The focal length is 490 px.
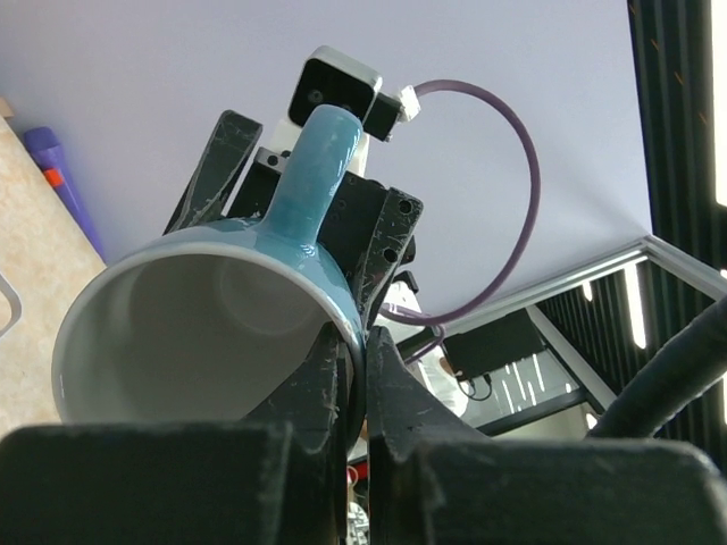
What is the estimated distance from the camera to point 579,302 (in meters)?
4.24

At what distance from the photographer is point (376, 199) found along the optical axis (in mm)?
261

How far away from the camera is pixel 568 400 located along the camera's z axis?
164.38 inches

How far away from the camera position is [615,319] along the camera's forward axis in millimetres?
3808

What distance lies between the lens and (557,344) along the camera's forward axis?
446.6 centimetres

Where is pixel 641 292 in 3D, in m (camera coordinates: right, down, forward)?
(1.923, 0.137, 3.408)

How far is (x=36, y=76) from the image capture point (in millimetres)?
721

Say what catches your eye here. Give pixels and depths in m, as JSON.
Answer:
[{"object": "teal mug", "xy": [209, 330], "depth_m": 0.174}]

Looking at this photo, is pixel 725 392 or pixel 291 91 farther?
pixel 725 392

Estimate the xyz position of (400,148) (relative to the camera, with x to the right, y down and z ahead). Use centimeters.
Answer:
(6.3, -21.5, 84.8)

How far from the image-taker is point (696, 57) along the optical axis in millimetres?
2154

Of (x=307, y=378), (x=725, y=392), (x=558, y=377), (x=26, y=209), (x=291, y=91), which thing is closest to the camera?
(x=307, y=378)

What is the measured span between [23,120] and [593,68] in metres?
0.92

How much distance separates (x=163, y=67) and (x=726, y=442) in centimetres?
359.7

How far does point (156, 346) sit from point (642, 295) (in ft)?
12.58

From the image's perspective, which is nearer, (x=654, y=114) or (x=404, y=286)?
(x=404, y=286)

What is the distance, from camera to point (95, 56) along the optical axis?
0.72 meters
